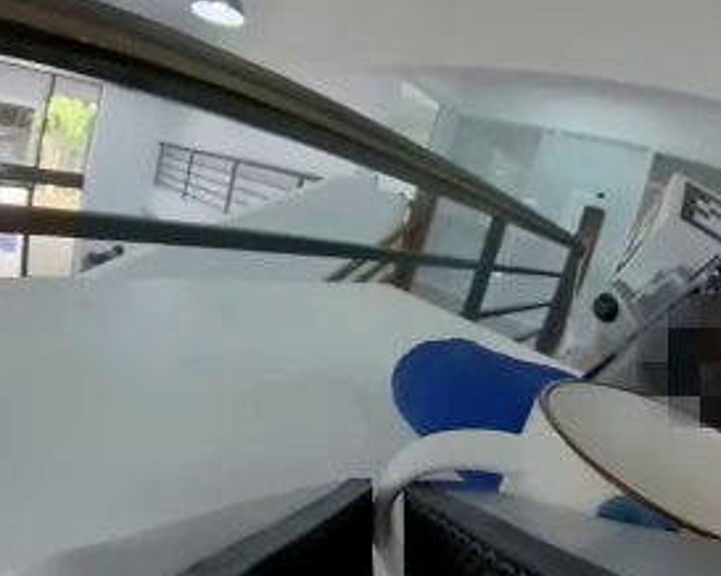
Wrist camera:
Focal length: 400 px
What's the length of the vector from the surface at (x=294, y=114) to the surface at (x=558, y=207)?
15.2 ft.
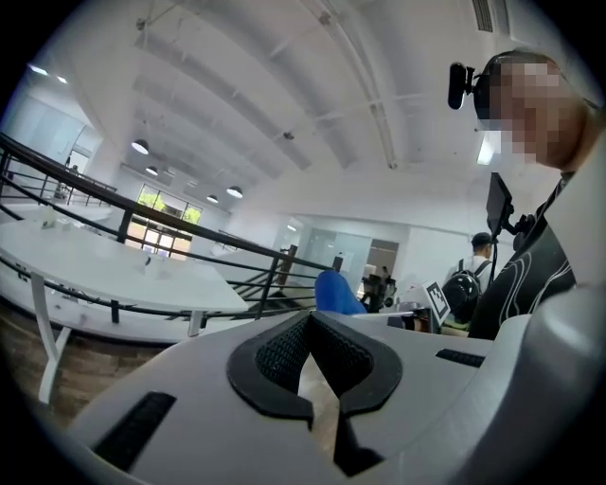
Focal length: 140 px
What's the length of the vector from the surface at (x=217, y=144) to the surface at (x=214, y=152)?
1.5 ft.
